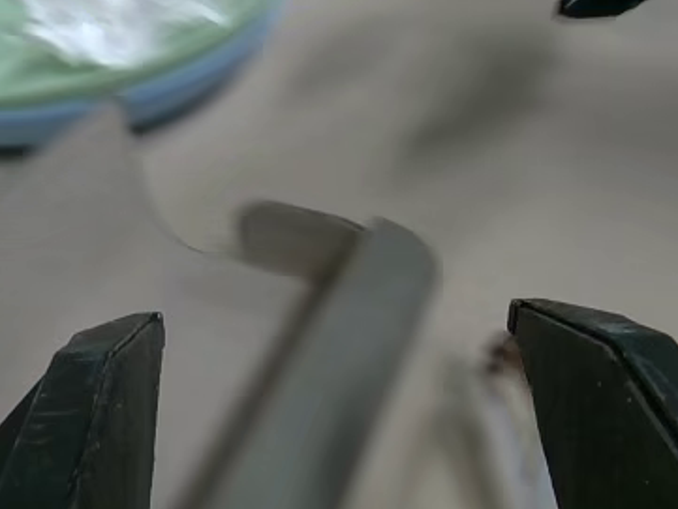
Could you estimate how far the surface at column 250, row 87 is from the camera?
about 28.7 centimetres
Is the surface at column 226, row 53 in excess of 20 centimetres from the lens? Reply YES or NO.
YES
In the actual world, the surface at column 226, row 53 is how far from the surface at column 134, row 327?
about 19.3 centimetres
